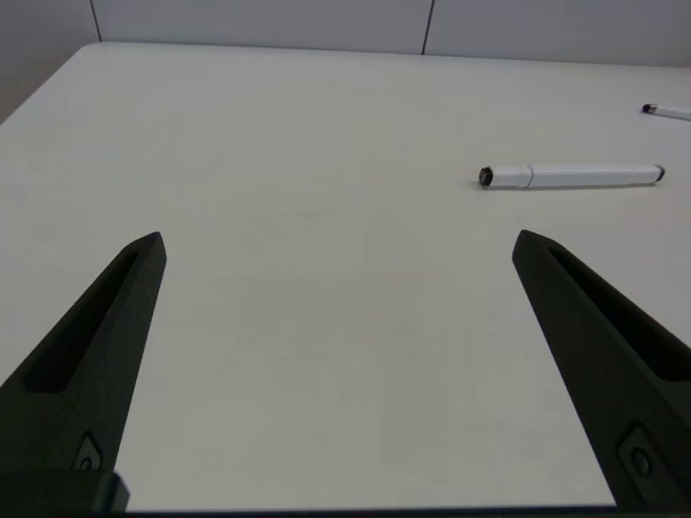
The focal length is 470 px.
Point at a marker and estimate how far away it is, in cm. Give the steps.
Pixel: (509, 177)
Opposite edges: (478, 177), (664, 172)
Size in the image = sqrt((664 - 478)**2 + (177 - 172)**2) = 186 px
Physical size ~ 15.4 cm
Depth = focal length * physical size / size in the image = 470 * 15.4 / 186 = 38.9 cm
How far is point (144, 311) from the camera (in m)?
0.103
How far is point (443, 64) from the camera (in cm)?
56.4
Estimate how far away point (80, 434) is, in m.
0.071
